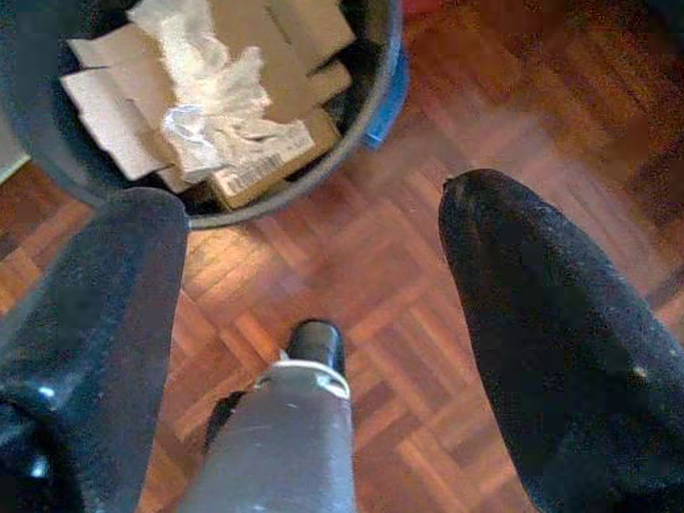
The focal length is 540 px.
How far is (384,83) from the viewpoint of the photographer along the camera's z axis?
405 mm

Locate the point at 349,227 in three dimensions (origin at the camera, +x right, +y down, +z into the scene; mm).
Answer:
(9, -34, 640)

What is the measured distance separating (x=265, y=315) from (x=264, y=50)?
12.27 inches

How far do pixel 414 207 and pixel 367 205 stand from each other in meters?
0.057

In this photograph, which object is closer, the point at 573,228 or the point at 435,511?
the point at 573,228

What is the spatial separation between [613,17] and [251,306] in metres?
0.544

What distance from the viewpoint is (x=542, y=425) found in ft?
0.227

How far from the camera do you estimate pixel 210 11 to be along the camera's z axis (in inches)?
18.79

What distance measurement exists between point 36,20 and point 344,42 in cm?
24.1

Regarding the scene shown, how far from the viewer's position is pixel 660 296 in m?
0.633

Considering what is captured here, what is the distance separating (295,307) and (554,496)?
22.94 inches

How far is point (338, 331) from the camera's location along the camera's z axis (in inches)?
24.87

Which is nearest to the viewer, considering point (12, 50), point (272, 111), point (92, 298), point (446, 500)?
point (92, 298)

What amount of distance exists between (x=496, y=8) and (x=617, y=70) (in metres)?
0.158

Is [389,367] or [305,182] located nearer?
[305,182]

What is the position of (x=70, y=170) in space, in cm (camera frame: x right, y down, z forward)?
(-19.5, -6.2, 37.0)

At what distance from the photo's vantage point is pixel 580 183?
63.7cm

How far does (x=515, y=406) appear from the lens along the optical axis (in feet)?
0.245

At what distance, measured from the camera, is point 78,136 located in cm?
40.7

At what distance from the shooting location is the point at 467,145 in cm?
63.8

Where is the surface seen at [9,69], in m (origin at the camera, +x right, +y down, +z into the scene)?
(-0.237, -0.134, 0.364)

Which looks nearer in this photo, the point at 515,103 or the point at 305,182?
the point at 305,182

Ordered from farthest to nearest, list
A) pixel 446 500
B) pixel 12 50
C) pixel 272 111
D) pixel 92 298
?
pixel 446 500 > pixel 272 111 > pixel 12 50 > pixel 92 298
